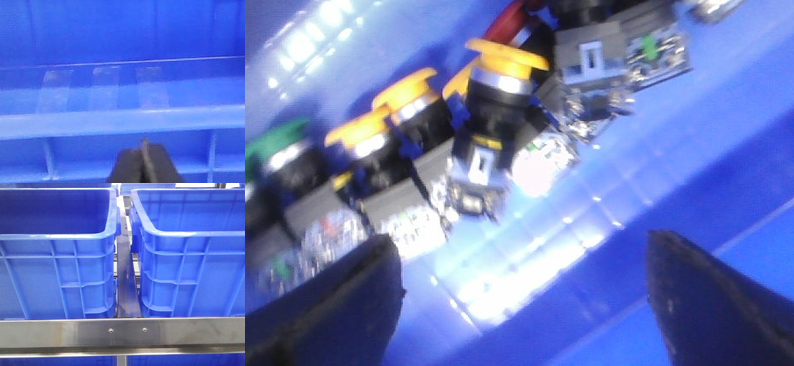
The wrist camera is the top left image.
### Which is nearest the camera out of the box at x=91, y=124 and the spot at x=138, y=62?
the box at x=91, y=124

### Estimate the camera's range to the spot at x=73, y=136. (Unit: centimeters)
around 18 centimeters

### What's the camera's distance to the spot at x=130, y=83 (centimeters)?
around 46 centimeters

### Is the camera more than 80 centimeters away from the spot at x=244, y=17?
no

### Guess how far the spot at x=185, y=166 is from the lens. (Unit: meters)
around 0.18 meters

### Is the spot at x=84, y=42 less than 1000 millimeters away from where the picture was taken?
yes

